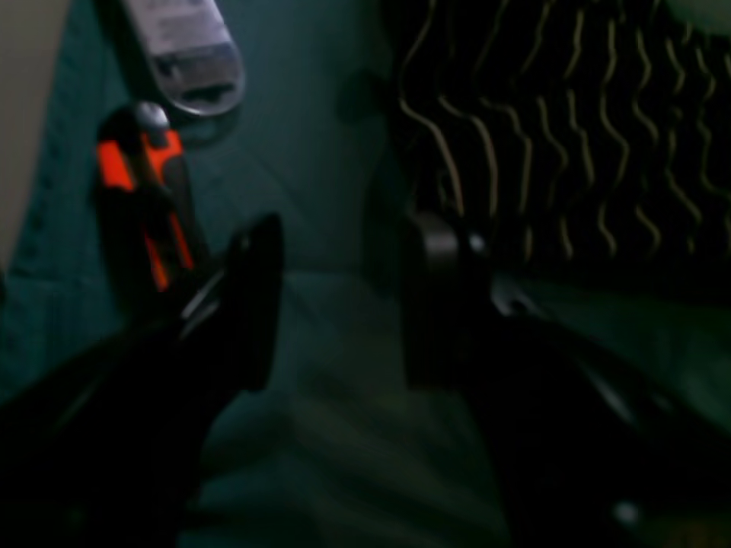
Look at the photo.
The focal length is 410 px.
Question: distance pixel (228, 66) and the t-shirt seen at (620, 130)
Answer in centimetres.
Answer: 25.5 cm.

Question: distance pixel (206, 175) and pixel (327, 447)
Answer in centimetres.
Answer: 16.1 cm.

Question: distance pixel (301, 332) and pixel (218, 64)
Answer in centimetres.
Answer: 15.9 cm.

Question: distance pixel (344, 339) and pixel (398, 393)
Answer in centimetres.
Answer: 4.2 cm.

Question: Find the distance between the t-shirt seen at (620, 130) and the camera. Answer in centimetres.
Answer: 28.2 cm.

